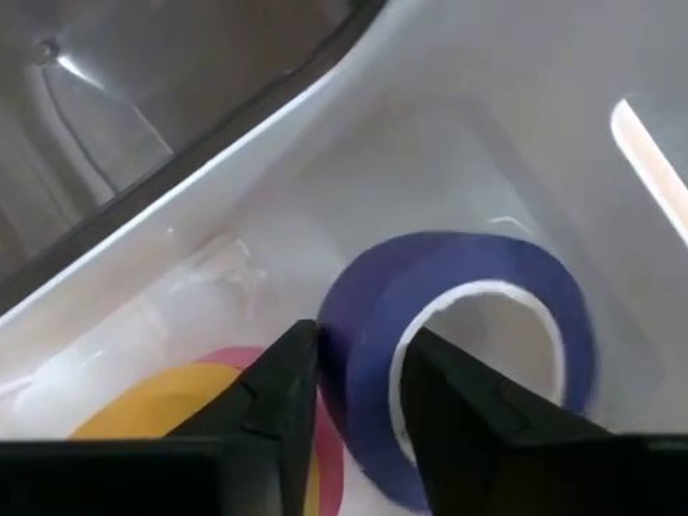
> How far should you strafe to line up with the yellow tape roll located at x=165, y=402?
left by 0.042 metres
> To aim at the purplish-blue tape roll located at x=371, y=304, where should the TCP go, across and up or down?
right by 0.000 metres, up by 0.016 metres
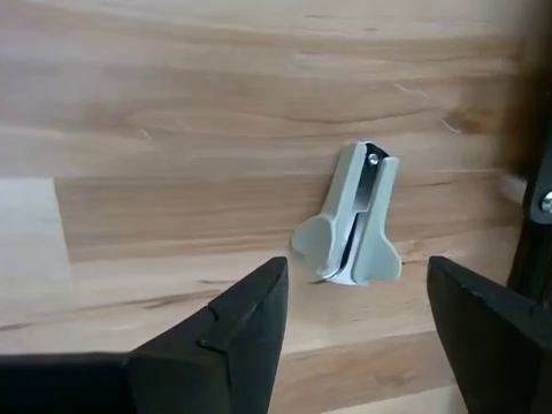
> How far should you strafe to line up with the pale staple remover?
left by 0.001 metres
